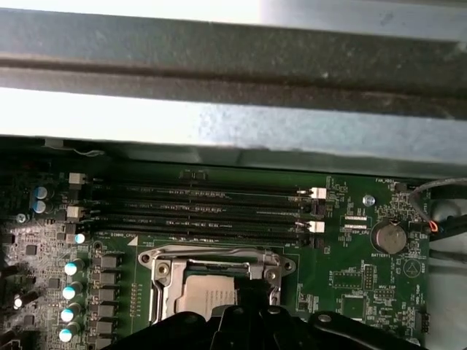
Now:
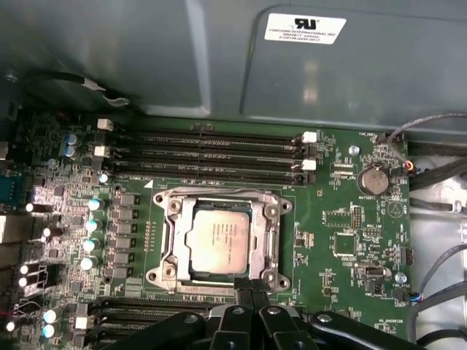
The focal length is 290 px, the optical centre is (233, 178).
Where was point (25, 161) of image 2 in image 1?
out of view
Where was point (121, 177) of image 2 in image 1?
[101, 233]
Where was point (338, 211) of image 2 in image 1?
[348, 270]
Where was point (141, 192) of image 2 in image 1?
[124, 250]
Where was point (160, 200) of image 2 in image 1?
[146, 259]
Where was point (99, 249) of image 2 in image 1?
[80, 315]
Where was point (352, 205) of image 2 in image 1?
[364, 264]
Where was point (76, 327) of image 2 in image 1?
out of view
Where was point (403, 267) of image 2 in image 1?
[416, 332]
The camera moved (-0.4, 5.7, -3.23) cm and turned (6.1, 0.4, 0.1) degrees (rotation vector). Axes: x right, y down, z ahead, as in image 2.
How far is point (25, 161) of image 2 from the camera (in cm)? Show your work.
Same point in image 1: out of view, so can't triangulate
Depth by eye ~ 20.8 cm
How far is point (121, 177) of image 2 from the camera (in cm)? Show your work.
Same point in image 1: (101, 233)
Lens distortion: small
With the camera's turn undone = (101, 233) rotated by (-6.1, -0.4, -0.1) degrees = (95, 266)
Disparity in y = 266 - 177 = 89 px
Pixels from centre = 266 - 178 = 88 px
Depth = (focal length * move down - pixels from centre * move ahead) / disparity = (290 * 5.7 - 88 * (-3.23)) / 89 = (1653 - (-284.24)) / 89 = 1937.24 / 89 = 21.8 cm
